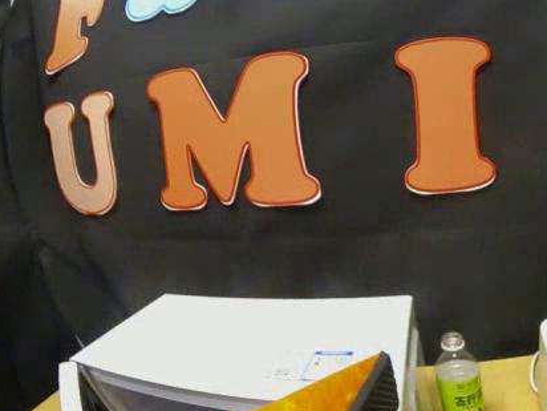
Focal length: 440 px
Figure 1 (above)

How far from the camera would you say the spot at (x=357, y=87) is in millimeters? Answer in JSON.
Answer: {"estimate_mm": 730}
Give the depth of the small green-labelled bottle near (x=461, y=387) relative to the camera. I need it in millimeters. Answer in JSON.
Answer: {"estimate_mm": 491}
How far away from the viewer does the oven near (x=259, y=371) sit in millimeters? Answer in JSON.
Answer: {"estimate_mm": 450}
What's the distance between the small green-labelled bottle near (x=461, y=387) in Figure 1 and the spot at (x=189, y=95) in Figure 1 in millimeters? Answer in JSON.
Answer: {"estimate_mm": 759}
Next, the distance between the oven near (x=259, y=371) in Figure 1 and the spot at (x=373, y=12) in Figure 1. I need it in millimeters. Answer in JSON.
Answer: {"estimate_mm": 676}
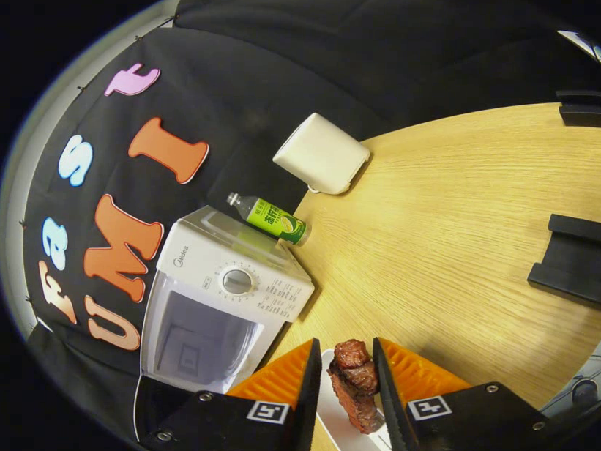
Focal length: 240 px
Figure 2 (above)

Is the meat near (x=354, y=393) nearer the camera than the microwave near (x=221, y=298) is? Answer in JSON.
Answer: {"estimate": true}
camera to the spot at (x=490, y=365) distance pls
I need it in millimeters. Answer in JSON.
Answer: {"estimate_mm": 86}
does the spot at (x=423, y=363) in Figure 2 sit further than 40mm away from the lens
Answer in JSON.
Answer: {"estimate": true}
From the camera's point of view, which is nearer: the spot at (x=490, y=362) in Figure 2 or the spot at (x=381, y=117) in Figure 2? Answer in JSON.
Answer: {"estimate": "spot at (x=490, y=362) in Figure 2"}
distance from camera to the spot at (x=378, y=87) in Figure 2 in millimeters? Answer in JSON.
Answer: {"estimate_mm": 679}
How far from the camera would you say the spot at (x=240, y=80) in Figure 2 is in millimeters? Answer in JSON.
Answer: {"estimate_mm": 694}
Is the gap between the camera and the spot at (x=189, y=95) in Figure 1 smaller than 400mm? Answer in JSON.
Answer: {"estimate": false}
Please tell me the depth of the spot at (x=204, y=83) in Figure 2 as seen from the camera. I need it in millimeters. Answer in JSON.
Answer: {"estimate_mm": 666}
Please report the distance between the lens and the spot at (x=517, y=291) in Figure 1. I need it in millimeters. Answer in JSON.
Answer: {"estimate_mm": 709}
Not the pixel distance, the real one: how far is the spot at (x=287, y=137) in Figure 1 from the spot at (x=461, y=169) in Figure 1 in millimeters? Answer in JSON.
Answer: {"estimate_mm": 332}
